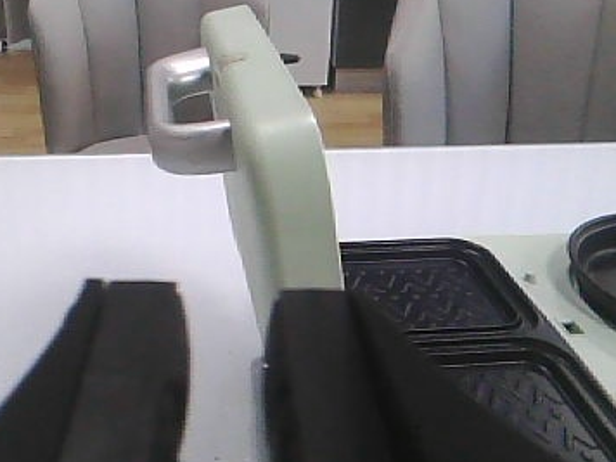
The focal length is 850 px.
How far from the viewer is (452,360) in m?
0.517

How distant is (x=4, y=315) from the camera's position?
629 millimetres

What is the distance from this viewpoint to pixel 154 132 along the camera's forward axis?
37.0 centimetres

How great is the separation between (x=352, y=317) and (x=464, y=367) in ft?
1.385

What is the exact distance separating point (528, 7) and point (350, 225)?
2.699 ft

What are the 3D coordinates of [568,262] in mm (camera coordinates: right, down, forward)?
(181, 20, 623)

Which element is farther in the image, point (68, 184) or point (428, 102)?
point (428, 102)

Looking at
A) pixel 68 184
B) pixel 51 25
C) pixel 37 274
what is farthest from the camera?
pixel 51 25

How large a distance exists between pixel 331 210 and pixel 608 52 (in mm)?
1221

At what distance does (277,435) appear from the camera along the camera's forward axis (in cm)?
9.3

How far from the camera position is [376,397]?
3.74 inches

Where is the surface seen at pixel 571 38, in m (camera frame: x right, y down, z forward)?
(0.436, -0.320, 1.434)

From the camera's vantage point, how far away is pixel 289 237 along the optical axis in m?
0.328

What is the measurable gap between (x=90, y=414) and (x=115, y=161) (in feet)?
2.746

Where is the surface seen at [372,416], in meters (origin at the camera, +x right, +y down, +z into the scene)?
(0.007, 0.019, 0.093)

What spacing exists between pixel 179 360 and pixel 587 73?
1.450 metres

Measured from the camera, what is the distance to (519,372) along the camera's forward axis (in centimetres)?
51.2

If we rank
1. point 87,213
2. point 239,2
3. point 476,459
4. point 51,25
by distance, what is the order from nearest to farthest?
point 476,459, point 87,213, point 51,25, point 239,2

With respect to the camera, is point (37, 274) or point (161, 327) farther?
point (37, 274)

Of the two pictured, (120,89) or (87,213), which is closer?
(87,213)

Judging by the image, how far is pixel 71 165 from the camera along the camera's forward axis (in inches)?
34.73

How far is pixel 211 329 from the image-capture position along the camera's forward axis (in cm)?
62.8

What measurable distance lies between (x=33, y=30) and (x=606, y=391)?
1.328 metres
